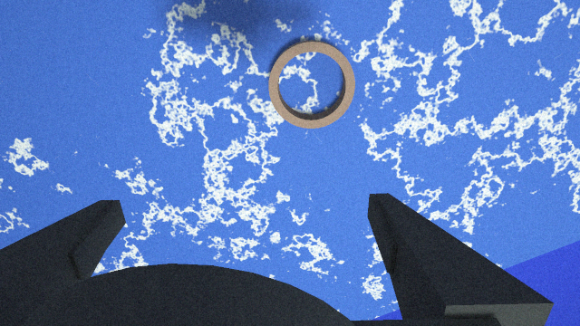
Prompt: My fingers vs the roll of tape at (318, 117): how far apart, left to right?
Response: Laterally, the roll of tape at (318, 117) lies away from the gripper tips by 0.051m to the right.

Prompt: Estimate the sideways and vertical offset of the surface at (486, 46) from the gripper's line of sight.
Response: Getting the TCP in line with the surface at (486, 46) takes 0.236m to the right and 0.022m up.

Prompt: How far am I from the surface at (63, 6), measured at the fingertips?
Response: The straight-line distance between the gripper tips and the surface at (63, 6) is 0.386m.

